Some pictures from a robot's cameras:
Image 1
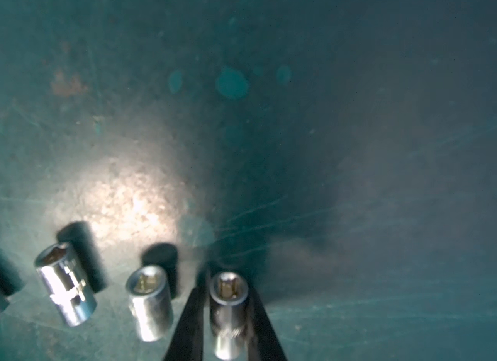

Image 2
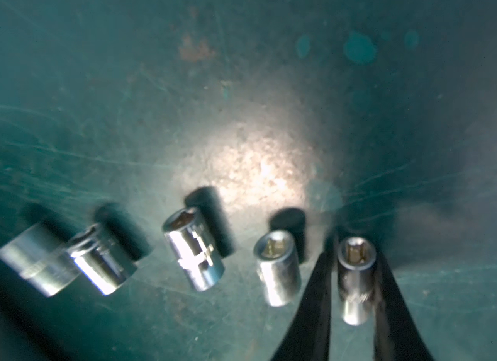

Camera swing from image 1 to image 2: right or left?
left
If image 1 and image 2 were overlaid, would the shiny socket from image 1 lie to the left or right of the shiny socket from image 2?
left
